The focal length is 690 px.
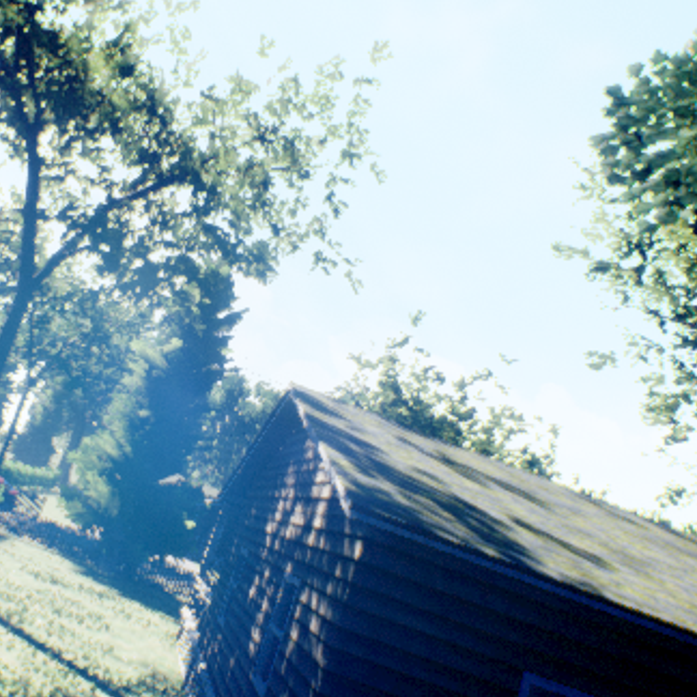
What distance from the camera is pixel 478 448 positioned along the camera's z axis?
5319cm

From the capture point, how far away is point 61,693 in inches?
469

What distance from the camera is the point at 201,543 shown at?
62326mm

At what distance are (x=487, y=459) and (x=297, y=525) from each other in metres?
4.39

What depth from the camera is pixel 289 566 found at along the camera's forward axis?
10309 millimetres

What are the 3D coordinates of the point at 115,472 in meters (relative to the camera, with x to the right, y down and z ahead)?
(-10.70, 5.68, 29.91)

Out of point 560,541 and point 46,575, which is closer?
point 560,541

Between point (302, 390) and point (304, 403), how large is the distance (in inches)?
58.6

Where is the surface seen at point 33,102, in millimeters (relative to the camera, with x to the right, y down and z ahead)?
(-10569, -8237, 21542)

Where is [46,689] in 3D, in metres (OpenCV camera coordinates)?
(-5.55, 6.28, 11.80)

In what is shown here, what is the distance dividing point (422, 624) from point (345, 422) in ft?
12.5

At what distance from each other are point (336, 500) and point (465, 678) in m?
2.59

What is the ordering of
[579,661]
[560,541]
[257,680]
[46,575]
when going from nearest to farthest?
[579,661] → [560,541] → [257,680] → [46,575]

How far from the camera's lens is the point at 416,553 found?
25.5 ft

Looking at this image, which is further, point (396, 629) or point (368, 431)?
point (368, 431)

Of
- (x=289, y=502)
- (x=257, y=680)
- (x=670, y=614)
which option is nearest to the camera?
(x=670, y=614)

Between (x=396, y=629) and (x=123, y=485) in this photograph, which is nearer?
(x=396, y=629)

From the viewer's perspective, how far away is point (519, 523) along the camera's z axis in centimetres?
862

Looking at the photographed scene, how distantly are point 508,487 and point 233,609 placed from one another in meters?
5.92

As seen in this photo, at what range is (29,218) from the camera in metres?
19.9

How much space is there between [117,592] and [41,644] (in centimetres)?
1200

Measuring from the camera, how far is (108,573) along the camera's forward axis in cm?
2962

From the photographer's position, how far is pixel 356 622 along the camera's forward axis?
7441mm
